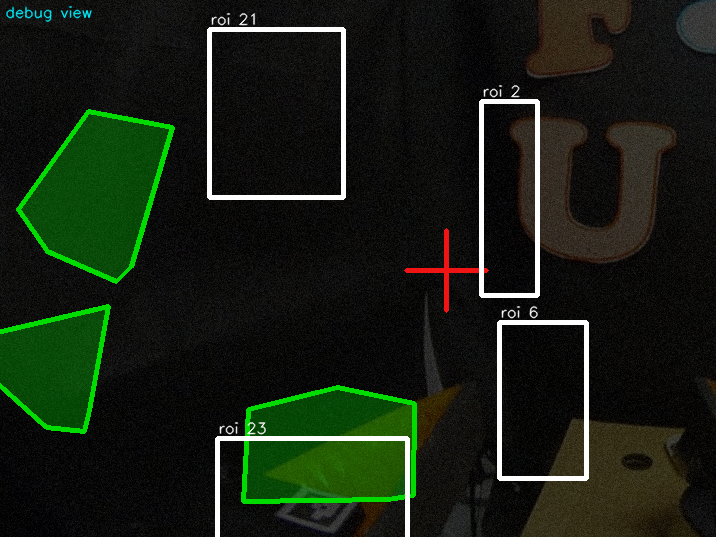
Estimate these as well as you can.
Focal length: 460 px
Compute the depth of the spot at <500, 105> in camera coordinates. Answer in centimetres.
82.8

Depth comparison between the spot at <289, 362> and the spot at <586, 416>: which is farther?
spot at <586, 416>

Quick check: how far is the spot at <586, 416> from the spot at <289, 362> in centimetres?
68.2

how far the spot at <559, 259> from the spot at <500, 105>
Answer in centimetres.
37.7

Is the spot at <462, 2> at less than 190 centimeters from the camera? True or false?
True.

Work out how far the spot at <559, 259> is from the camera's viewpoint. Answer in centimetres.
83.1

